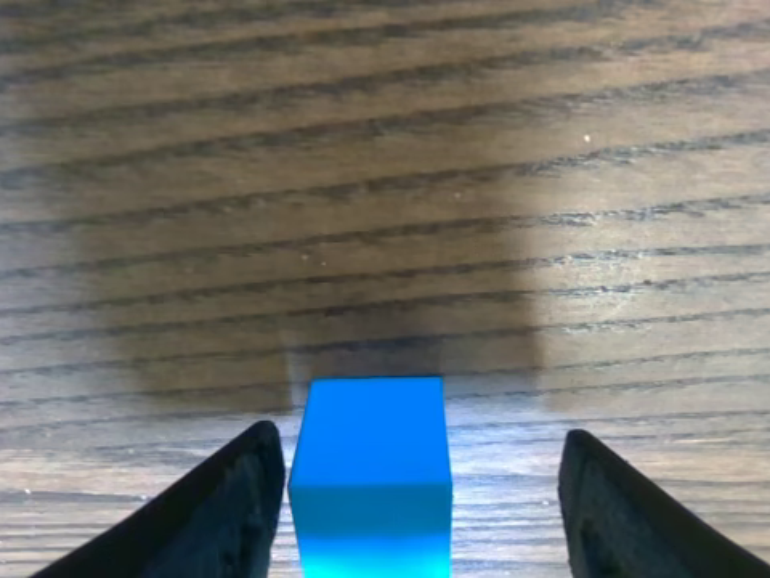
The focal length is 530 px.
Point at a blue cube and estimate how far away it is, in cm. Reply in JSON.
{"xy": [371, 474], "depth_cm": 8.1}
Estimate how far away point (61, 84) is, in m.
0.081
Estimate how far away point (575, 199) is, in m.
0.090
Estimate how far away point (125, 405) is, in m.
0.106
